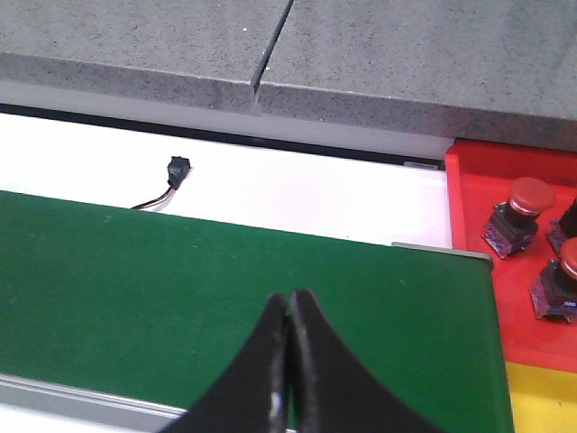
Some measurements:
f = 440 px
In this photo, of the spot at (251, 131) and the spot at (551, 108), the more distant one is the spot at (251, 131).
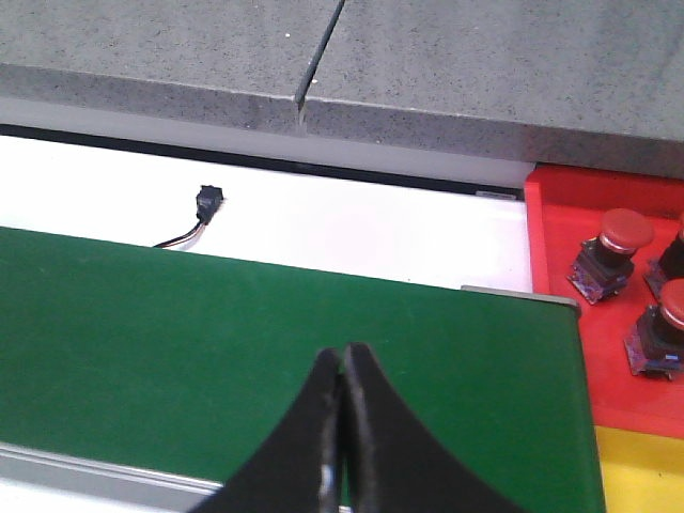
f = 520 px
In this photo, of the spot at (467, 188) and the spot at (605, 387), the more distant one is the spot at (467, 188).
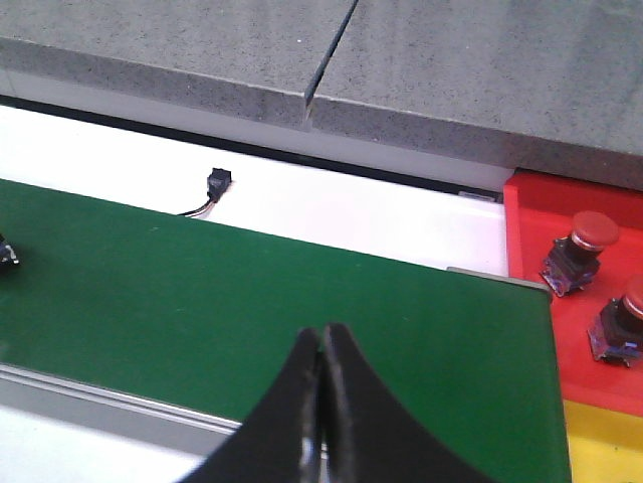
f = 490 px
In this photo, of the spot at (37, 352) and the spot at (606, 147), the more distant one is the spot at (606, 147).
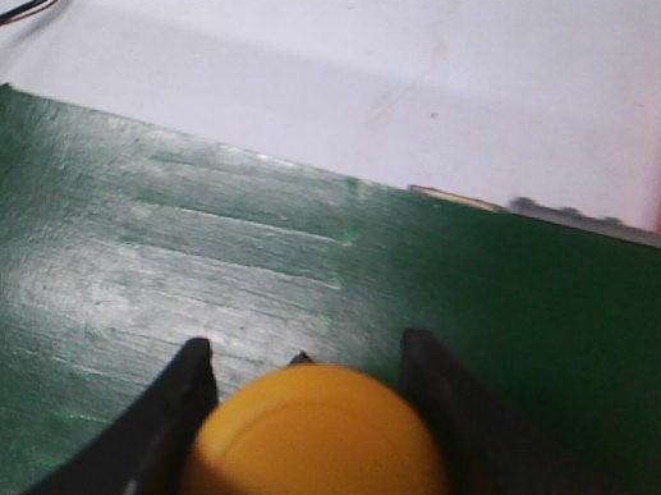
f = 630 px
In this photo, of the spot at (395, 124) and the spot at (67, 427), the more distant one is the spot at (395, 124).
